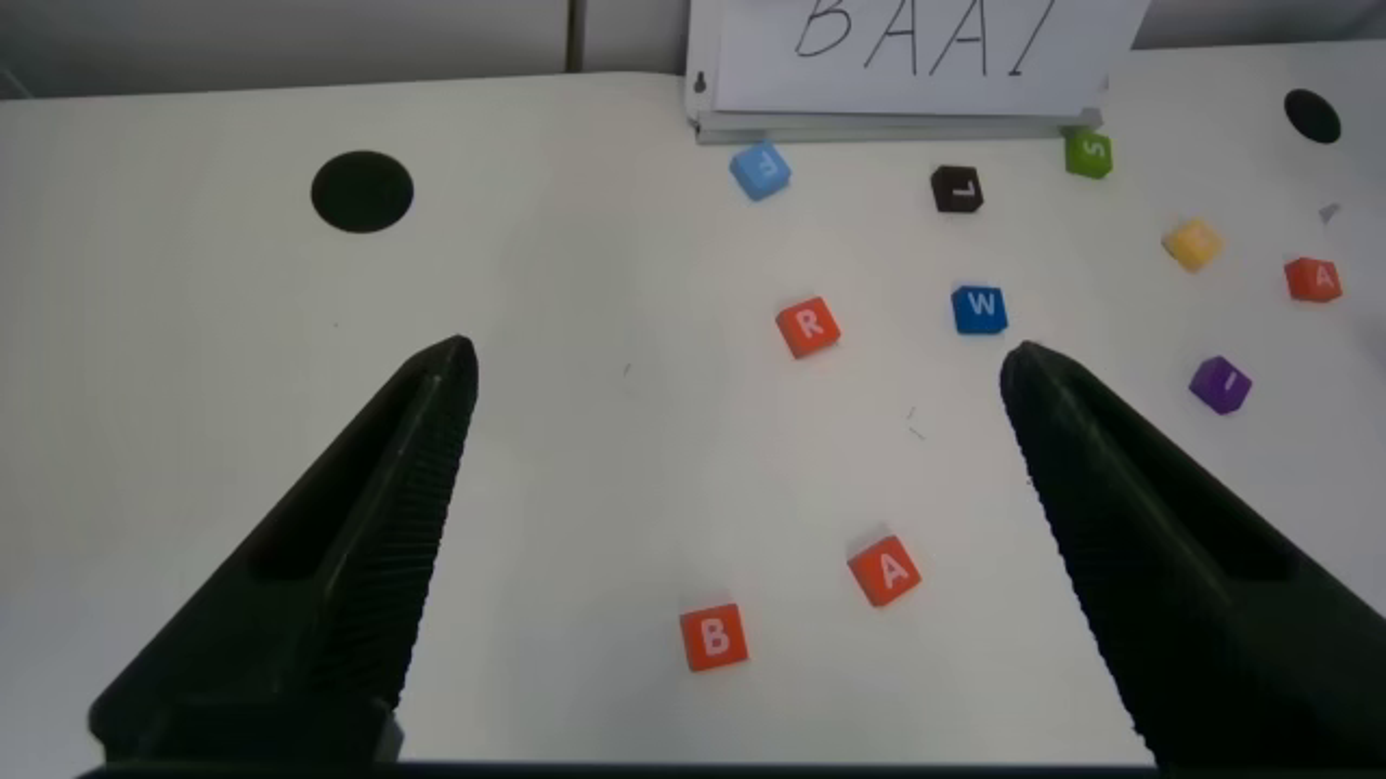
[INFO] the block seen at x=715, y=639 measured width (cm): 3.0
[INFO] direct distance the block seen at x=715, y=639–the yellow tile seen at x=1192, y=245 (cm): 46.8
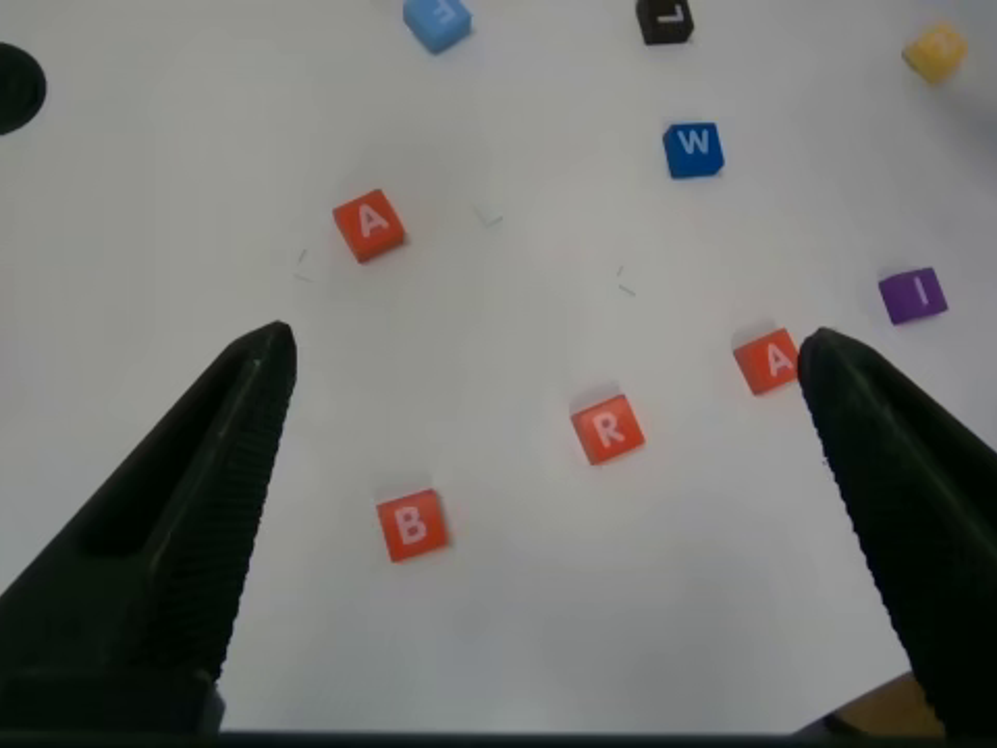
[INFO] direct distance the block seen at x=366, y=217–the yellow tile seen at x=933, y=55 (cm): 40.3
